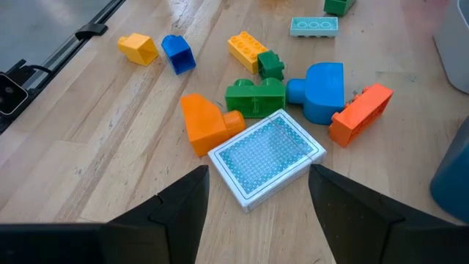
how far from the blue-patterned printed block at pixel (308, 26) are the gripper tips right now 11.6 in
Figure out the distance from the fingertips to the orange brick at pixel (360, 113). 6.1 in
what sideways move puts the gripper in line with the grey bin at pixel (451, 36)? Right 8.9 in
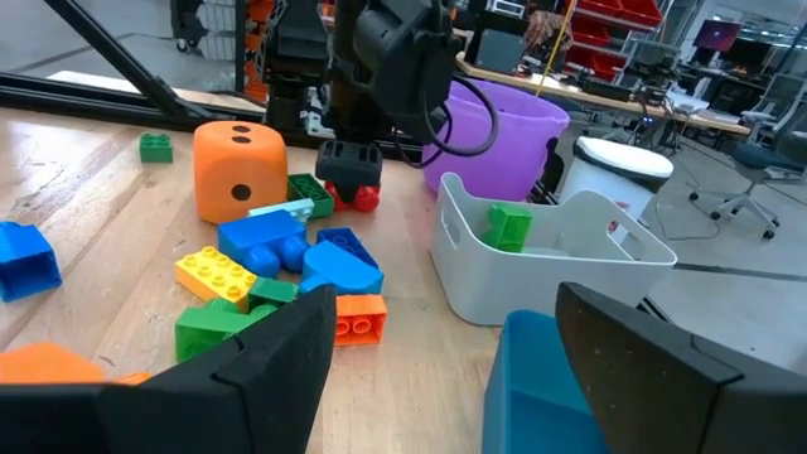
how far from the small green brick at pixel (272, 291) are the gripper tips right now 8.1 in
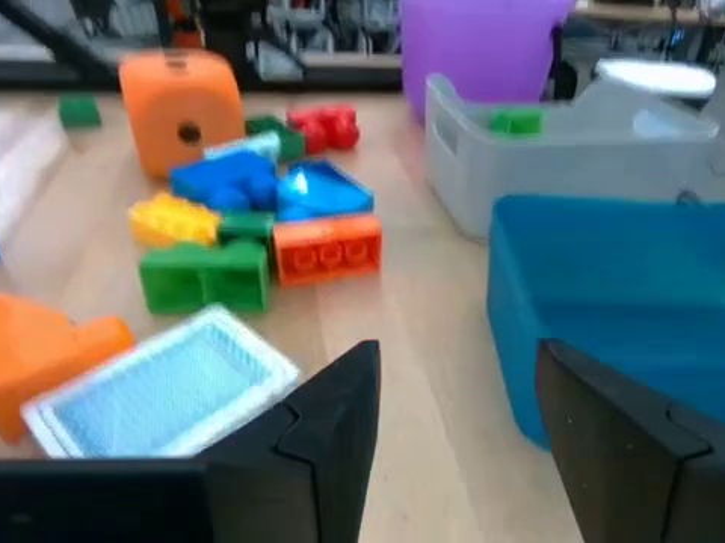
how far from the blue bin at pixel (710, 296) are the gripper tips right now 10.6 in
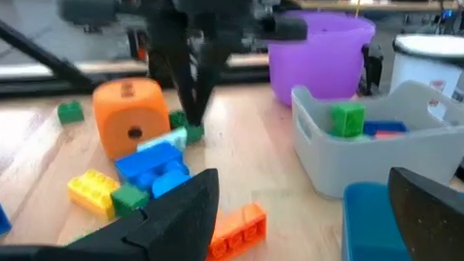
how far from the orange dotted die at pixel (130, 110) are the gripper tips right now 12.3 in
